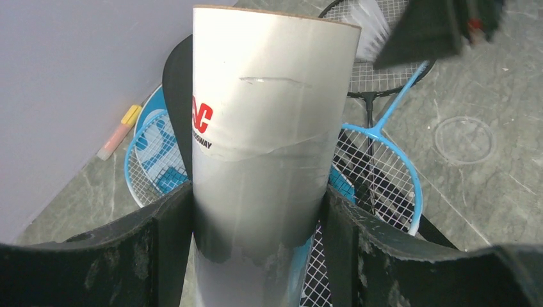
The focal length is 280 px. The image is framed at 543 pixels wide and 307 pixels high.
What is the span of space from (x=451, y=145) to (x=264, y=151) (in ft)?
1.137

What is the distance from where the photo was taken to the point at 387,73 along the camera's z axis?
1.357ft

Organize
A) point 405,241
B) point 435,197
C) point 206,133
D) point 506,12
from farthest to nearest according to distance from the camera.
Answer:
point 506,12, point 435,197, point 206,133, point 405,241

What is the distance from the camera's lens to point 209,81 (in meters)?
0.096

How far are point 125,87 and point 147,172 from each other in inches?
6.90

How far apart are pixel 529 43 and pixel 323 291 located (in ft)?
1.432

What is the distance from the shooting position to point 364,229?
0.085m

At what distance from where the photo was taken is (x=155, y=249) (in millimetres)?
89

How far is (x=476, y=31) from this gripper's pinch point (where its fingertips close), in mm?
210

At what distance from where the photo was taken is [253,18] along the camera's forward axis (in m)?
0.083

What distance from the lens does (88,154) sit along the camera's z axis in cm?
50.8

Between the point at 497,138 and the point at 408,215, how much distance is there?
0.150 meters

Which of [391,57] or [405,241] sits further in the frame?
[391,57]

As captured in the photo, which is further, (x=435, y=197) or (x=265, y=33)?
(x=435, y=197)

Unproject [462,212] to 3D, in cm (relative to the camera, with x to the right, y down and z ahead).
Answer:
(22.4, 6.6, 31.9)

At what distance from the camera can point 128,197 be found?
0.453 metres

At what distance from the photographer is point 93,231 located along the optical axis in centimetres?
8.3

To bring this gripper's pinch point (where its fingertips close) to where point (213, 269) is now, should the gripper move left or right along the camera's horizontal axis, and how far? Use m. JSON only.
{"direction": "left", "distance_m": 0.019}

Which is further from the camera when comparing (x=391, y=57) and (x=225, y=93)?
(x=391, y=57)

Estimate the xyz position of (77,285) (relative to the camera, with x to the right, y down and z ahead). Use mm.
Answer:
(-39, 26, 55)

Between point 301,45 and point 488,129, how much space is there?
376mm

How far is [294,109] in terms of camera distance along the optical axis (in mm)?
93

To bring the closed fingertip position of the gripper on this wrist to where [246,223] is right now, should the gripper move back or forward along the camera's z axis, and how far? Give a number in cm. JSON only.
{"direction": "back", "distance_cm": 4.0}

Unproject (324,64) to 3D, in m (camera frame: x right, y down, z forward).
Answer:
(0.018, -0.030, 0.091)

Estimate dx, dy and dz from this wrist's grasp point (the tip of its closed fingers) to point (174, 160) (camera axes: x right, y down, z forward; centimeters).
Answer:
(-14.7, -0.9, 28.9)

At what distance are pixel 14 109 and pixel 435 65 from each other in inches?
24.37

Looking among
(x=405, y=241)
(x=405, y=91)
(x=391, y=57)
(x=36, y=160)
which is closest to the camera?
(x=405, y=241)
